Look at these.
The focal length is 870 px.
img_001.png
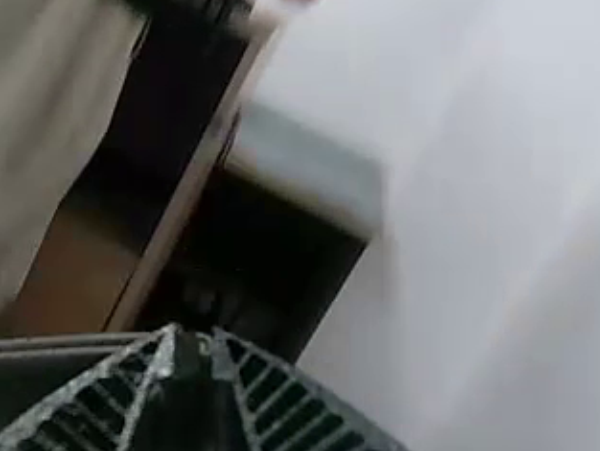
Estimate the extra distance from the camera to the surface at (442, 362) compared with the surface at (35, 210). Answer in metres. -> 0.6
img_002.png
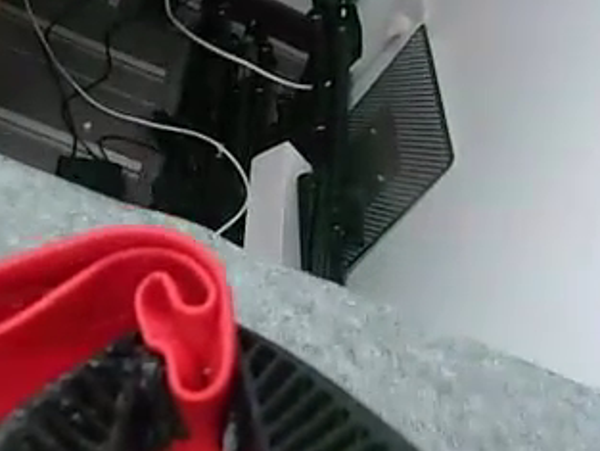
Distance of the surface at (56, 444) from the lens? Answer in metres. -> 0.1
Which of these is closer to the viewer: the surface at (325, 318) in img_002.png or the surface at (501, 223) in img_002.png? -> surface at (325, 318) in img_002.png
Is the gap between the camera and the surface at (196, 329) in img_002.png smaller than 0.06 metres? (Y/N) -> N
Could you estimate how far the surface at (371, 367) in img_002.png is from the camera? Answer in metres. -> 0.3
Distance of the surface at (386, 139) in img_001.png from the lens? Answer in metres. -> 1.3
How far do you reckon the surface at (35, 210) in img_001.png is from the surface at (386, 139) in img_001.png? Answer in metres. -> 0.7
